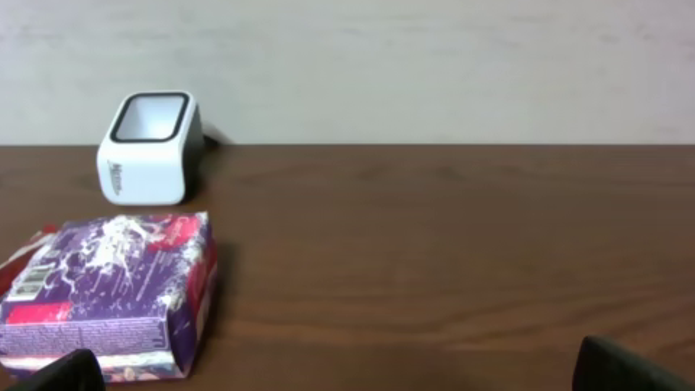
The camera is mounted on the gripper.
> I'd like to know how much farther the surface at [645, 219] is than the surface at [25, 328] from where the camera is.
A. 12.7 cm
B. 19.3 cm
B. 19.3 cm
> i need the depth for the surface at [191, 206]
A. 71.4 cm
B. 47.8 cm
B. 47.8 cm
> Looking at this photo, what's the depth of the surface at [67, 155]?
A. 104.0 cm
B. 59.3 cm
B. 59.3 cm
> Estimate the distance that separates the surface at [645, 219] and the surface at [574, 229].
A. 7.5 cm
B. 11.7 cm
A. 7.5 cm
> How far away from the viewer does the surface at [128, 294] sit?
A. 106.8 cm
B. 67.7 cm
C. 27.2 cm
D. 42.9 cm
C. 27.2 cm
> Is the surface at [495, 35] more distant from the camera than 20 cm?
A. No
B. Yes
B. Yes
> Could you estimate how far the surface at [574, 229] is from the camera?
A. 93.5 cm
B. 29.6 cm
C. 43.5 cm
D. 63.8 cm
C. 43.5 cm
